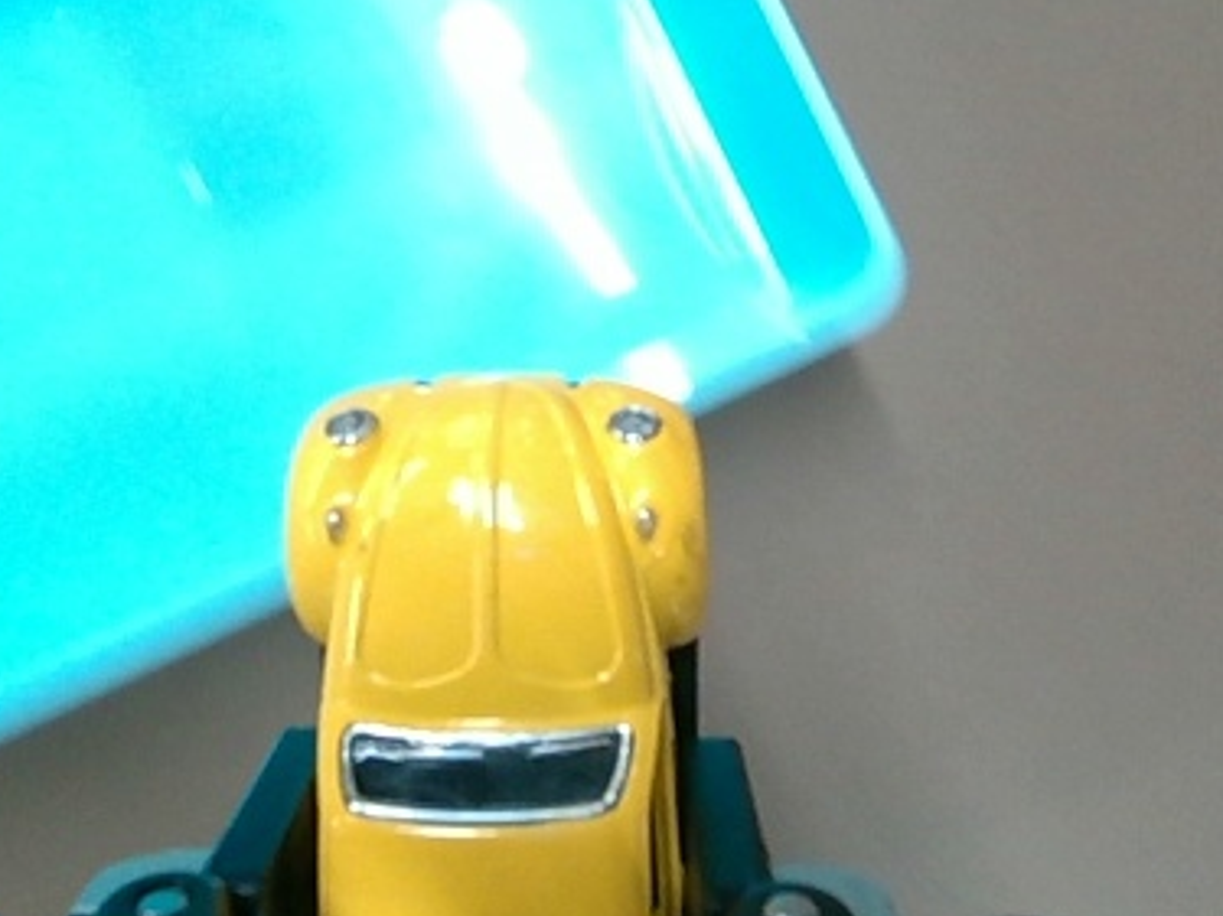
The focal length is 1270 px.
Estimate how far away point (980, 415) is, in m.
0.37
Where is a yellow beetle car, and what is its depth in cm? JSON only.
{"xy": [494, 536], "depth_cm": 12.7}
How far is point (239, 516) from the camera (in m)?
0.38
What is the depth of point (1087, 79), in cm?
37.6
